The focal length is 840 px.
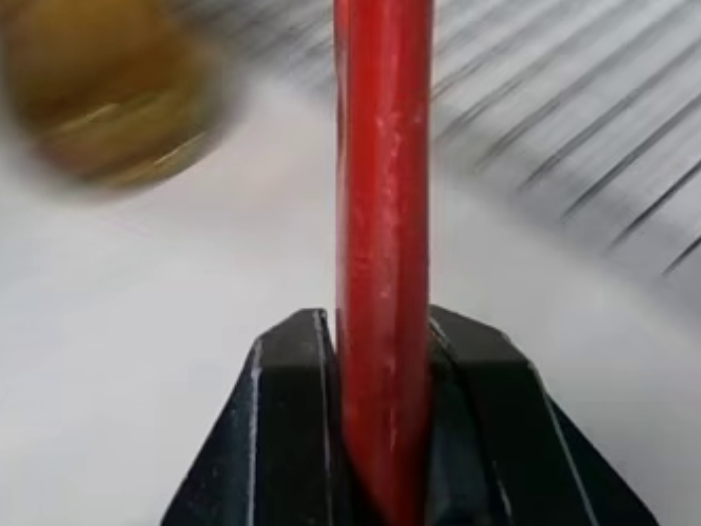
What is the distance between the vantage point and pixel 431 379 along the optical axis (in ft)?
0.246

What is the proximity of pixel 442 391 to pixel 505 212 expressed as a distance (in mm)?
121

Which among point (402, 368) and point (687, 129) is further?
point (687, 129)

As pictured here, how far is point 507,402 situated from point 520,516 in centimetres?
1.2

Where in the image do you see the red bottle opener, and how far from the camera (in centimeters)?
(383, 68), 6.4 centimeters

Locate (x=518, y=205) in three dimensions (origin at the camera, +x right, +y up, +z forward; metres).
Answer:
(0.038, 0.013, 0.190)

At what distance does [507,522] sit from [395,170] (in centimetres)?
2.7

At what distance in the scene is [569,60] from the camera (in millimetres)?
224

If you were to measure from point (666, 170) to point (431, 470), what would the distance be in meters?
0.148

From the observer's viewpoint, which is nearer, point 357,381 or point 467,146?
point 357,381

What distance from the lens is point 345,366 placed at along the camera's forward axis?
0.068 m

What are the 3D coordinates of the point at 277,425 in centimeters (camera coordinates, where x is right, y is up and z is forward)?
(-0.6, -1.3, 6.8)

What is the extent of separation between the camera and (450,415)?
2.82 inches

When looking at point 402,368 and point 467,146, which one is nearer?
point 402,368

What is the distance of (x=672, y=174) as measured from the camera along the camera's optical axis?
195 mm

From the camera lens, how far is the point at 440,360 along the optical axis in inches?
3.03

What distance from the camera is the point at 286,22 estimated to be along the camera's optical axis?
24.5cm

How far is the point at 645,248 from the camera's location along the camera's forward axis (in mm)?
181
